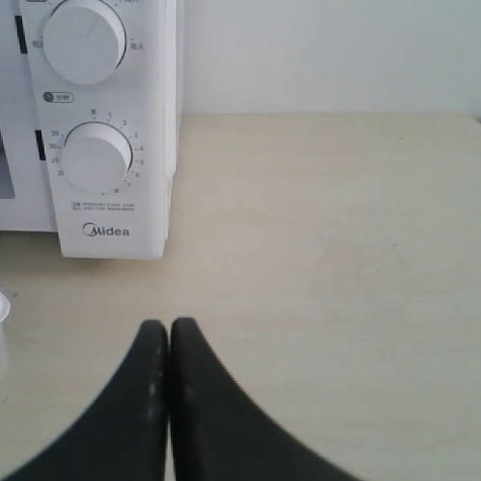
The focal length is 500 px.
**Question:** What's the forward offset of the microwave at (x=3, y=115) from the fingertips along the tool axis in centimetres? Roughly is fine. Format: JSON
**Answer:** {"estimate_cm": 26}

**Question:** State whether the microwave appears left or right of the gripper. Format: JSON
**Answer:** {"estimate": "left"}

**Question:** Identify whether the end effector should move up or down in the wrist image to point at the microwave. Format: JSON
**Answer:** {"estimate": "up"}

